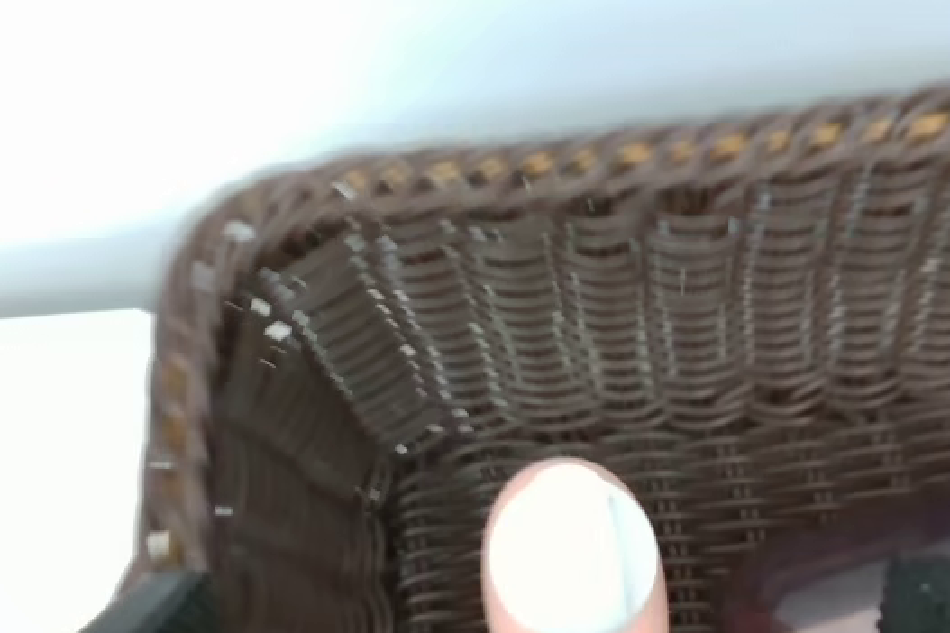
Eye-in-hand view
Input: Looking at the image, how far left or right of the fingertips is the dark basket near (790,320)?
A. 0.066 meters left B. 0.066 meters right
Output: B.
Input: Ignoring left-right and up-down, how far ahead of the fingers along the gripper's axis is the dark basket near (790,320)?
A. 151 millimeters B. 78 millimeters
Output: A.
